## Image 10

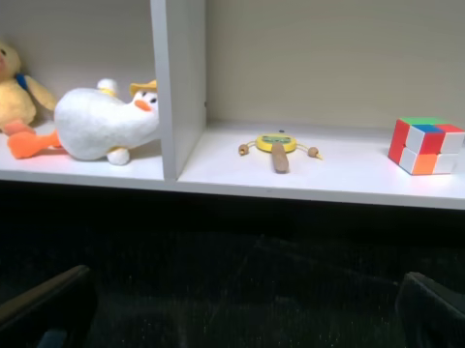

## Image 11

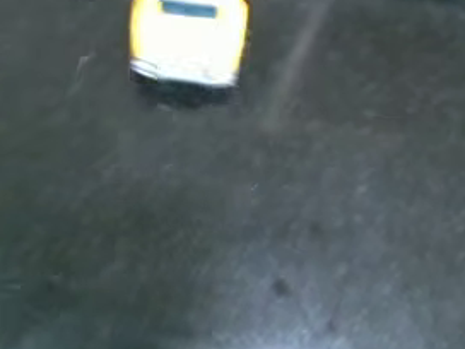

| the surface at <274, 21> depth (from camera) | 13 in |
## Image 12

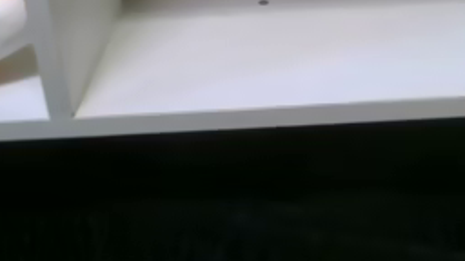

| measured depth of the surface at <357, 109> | 13 in |
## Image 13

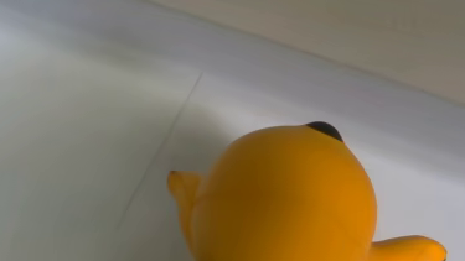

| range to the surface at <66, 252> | 7 in |
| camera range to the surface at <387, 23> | 9 in |
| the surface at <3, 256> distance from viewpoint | 7 in |
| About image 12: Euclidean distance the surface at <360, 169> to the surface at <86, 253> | 7 in |
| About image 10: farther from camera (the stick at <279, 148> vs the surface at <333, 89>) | the surface at <333, 89> |
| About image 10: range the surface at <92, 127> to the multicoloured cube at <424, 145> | 13 in |
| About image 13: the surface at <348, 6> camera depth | 9 in |
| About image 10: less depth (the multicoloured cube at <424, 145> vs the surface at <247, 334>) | the surface at <247, 334> |
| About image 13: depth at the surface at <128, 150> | 9 in |
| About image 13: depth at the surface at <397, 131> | 9 in |
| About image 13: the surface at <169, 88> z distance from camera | 10 in |
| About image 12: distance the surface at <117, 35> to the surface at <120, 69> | 2 in |
